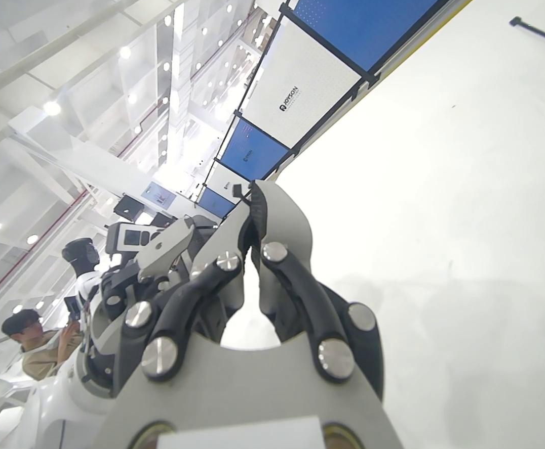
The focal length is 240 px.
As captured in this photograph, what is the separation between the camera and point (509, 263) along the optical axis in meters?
0.141

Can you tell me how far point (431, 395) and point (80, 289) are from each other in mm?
1747

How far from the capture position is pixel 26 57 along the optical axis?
4.147m

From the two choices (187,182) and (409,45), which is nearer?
(409,45)

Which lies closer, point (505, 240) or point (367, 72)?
point (505, 240)

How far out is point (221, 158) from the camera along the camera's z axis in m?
3.712

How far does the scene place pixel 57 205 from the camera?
7.099 m

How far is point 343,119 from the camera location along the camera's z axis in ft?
1.637

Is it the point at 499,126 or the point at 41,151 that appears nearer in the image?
the point at 499,126

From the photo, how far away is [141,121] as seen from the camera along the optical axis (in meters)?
7.119

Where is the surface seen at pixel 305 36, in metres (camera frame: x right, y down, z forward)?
(0.311, -1.725, 1.922)

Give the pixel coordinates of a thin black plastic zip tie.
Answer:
[238, 192]

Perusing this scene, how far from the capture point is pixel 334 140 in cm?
48.8

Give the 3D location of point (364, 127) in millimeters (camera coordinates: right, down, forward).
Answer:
(159, -170, 387)

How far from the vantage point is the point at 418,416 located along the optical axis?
143 millimetres

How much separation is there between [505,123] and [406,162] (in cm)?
8.3

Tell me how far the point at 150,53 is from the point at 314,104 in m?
6.473

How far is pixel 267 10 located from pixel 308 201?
9919 mm
